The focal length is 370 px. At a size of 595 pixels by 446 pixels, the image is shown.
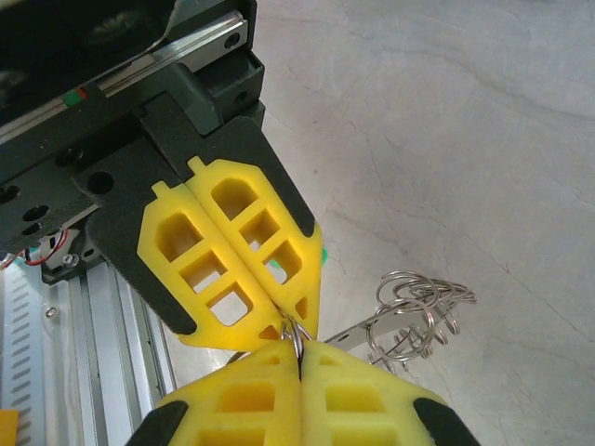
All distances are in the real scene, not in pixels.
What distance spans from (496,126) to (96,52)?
1.067ft

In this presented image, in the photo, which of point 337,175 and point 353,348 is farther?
point 337,175

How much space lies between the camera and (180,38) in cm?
10.1

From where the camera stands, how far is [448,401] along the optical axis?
228 millimetres

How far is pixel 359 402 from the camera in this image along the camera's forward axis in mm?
72

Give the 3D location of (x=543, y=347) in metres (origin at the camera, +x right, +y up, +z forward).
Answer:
(0.158, -0.078, 0.229)

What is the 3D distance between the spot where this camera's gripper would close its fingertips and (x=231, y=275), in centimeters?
2.8

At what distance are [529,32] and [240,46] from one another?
1.182 ft

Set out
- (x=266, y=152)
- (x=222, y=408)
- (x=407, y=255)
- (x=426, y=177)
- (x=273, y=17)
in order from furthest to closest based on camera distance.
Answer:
(x=273, y=17) > (x=426, y=177) > (x=407, y=255) > (x=266, y=152) > (x=222, y=408)

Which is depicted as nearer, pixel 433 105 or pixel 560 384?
pixel 560 384

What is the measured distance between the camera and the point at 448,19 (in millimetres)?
383

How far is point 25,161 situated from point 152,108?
0.101 ft

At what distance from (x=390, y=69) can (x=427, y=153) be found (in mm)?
114

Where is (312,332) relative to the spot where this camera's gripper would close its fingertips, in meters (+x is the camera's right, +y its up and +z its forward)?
(0.004, 0.003, 0.017)

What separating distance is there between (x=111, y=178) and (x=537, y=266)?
27.2 cm

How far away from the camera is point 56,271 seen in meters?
0.344

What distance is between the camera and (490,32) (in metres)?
0.361

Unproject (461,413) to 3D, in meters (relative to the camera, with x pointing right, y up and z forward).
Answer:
(0.104, -0.117, 0.224)

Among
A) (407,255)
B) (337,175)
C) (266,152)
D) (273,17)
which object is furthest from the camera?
(273,17)

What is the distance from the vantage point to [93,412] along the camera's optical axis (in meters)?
0.282

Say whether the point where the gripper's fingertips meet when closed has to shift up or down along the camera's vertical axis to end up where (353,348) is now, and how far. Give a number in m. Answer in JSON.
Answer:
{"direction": "down", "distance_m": 0.053}

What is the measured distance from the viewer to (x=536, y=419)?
0.214 metres

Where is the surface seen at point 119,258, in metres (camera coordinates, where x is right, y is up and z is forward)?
(-0.042, -0.008, 0.087)

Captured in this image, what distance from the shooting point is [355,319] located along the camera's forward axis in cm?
26.6

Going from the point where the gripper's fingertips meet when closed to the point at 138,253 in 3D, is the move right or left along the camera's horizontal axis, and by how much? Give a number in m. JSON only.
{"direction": "left", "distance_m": 0.039}

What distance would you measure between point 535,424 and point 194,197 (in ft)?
0.788

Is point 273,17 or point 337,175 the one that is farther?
point 273,17
